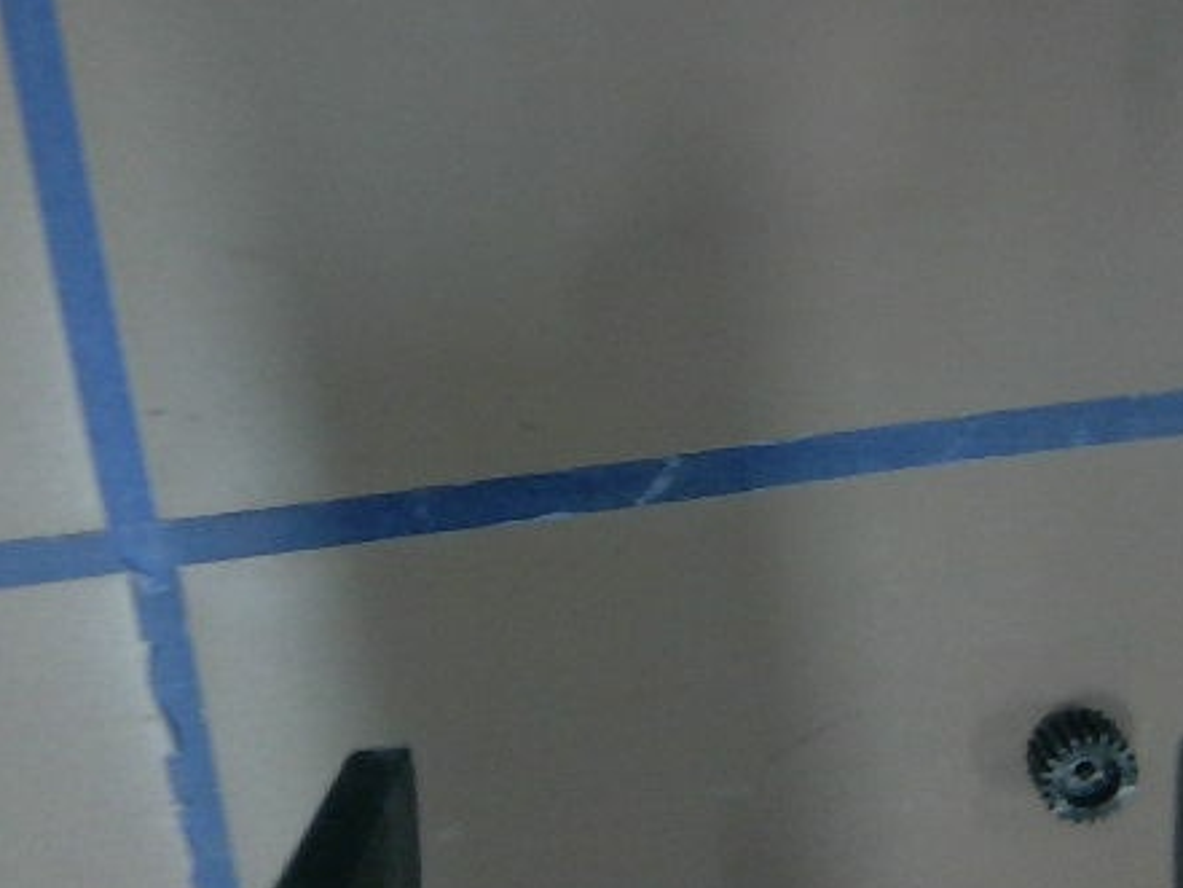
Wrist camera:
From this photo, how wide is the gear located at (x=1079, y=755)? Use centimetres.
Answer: 2.1 centimetres wide.
